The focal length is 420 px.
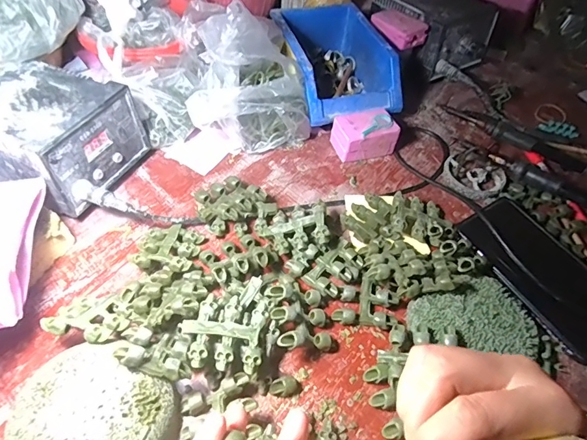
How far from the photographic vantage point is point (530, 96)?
0.624 meters

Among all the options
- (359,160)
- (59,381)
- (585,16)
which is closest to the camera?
(59,381)

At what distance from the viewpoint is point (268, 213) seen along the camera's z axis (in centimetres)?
42.1

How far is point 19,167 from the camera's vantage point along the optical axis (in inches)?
14.77

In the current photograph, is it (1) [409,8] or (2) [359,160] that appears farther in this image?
(1) [409,8]

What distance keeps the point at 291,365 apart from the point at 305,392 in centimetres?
2.5

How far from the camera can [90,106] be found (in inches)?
15.08

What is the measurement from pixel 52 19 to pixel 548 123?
61.6 cm

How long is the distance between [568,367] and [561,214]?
0.174 meters

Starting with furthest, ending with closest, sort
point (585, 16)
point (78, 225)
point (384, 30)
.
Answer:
point (585, 16) > point (384, 30) > point (78, 225)

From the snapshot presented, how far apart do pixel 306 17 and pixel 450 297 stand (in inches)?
17.59

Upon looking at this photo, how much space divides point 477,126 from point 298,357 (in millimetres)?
386

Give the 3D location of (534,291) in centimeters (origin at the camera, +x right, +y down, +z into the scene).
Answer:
(22.4, 6.6, 38.4)

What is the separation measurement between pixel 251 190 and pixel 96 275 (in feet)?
0.541

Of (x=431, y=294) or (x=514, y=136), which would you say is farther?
(x=514, y=136)

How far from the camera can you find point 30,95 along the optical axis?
39.6cm

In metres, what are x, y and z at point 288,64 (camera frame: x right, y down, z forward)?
(-0.005, -0.177, 0.475)

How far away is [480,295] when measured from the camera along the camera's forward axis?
1.204 feet

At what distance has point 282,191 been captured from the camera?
0.460 metres

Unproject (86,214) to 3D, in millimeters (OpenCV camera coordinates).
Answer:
(-208, -6, 420)

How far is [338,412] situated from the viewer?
1.044 ft

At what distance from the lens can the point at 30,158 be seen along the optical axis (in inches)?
13.72

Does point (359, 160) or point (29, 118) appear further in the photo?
point (359, 160)
